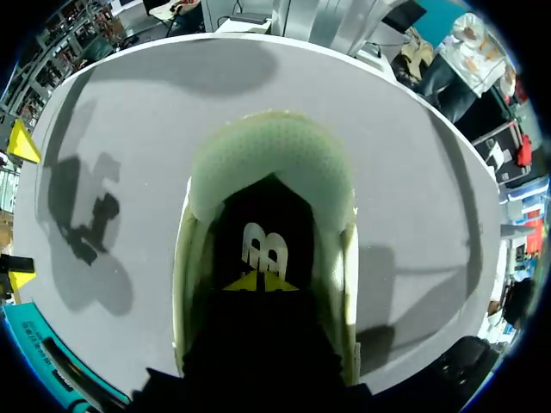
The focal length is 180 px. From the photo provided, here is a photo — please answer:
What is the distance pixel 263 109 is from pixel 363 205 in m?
0.141

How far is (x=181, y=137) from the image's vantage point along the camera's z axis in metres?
0.161

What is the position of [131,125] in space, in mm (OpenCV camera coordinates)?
(-166, -97, 160)

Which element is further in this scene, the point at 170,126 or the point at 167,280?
the point at 170,126

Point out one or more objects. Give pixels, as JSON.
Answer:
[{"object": "white logo", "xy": [264, 244]}]

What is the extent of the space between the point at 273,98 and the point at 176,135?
0.362 feet

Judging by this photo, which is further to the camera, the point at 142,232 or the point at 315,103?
the point at 315,103

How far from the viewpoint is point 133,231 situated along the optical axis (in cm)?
14.3

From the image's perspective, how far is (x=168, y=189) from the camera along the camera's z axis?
0.152 m

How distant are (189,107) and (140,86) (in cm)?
11.3

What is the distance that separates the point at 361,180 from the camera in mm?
168

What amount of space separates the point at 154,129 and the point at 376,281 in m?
0.289

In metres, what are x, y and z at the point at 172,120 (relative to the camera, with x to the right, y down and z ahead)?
(-0.103, -0.092, 0.164)

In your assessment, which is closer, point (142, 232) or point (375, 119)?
point (142, 232)

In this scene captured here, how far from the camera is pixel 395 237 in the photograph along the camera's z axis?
0.162 m

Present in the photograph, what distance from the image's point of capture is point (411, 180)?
176mm

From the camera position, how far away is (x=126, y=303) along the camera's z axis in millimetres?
129

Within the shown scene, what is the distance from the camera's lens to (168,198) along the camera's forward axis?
151mm
